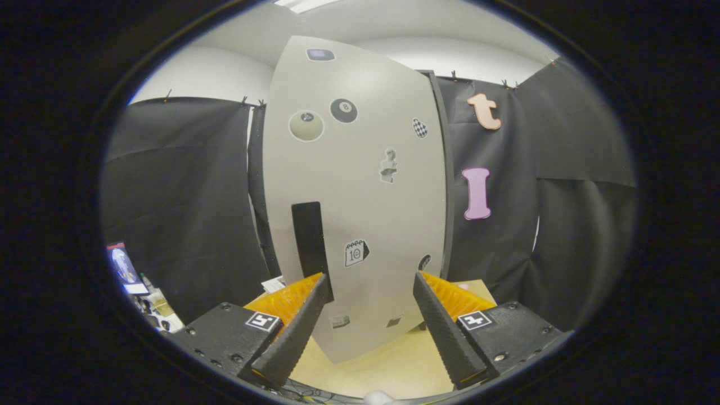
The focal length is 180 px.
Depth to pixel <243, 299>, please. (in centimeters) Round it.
Estimated at 84 centimeters.
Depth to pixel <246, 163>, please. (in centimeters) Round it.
Estimated at 103 centimeters.
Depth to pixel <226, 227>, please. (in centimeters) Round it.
Estimated at 87 centimeters.
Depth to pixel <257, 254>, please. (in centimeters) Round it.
Estimated at 103 centimeters.
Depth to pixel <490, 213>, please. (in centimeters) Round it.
Estimated at 80 centimeters.
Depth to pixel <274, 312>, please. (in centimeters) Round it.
Estimated at 8 centimeters.
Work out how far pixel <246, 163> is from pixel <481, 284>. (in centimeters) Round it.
About 169 centimeters.
